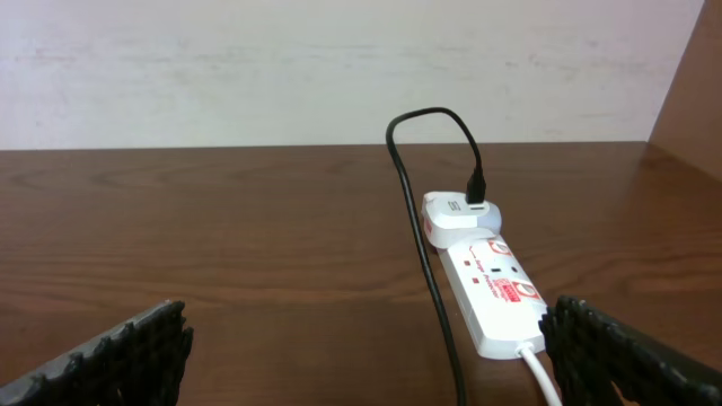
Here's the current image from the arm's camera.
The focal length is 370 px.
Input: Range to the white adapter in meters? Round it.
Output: 0.36 meters.
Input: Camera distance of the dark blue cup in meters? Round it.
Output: The camera can't see the dark blue cup from here.
